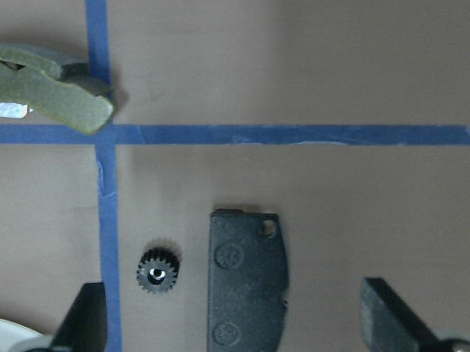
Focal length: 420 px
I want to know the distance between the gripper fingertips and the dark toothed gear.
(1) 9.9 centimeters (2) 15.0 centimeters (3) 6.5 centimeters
3
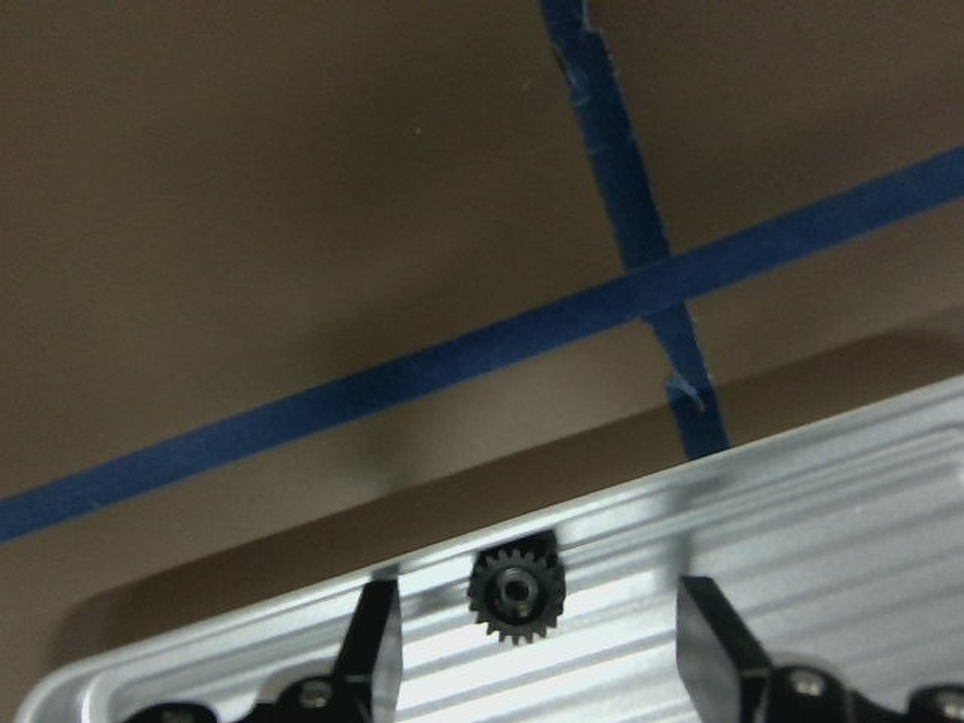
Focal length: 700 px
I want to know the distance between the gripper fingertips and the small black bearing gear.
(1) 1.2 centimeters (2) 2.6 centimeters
1
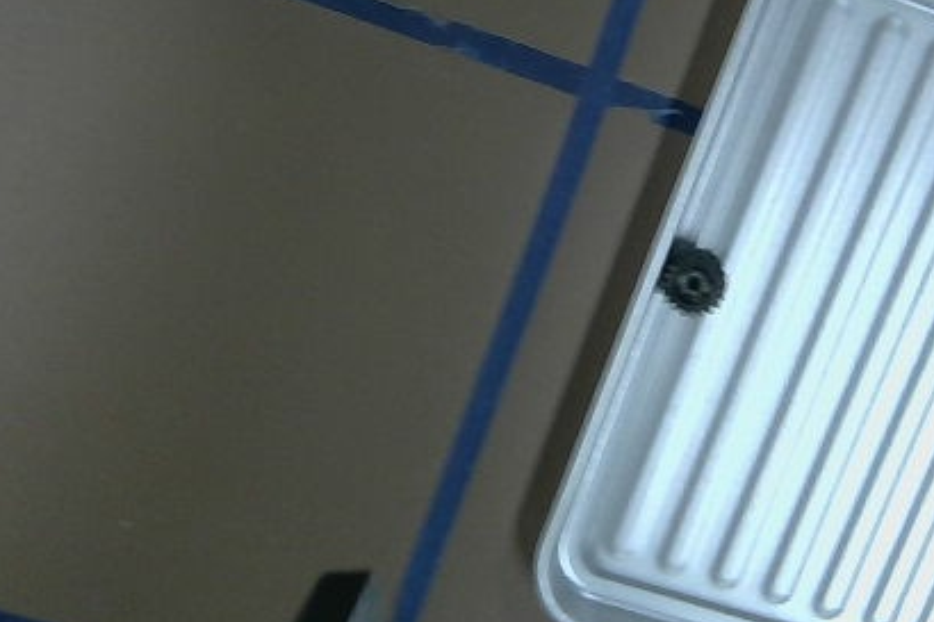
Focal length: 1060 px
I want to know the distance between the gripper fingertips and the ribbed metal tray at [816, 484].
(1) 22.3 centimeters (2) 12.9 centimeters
1
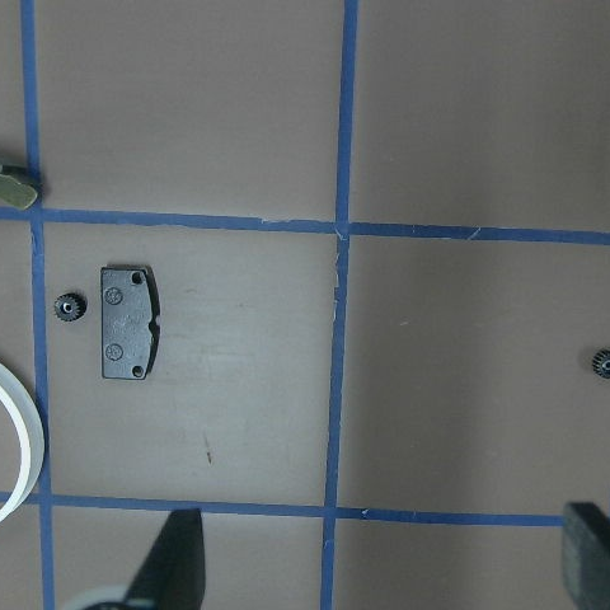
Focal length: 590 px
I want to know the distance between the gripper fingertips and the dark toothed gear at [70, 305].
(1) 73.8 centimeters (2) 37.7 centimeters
2
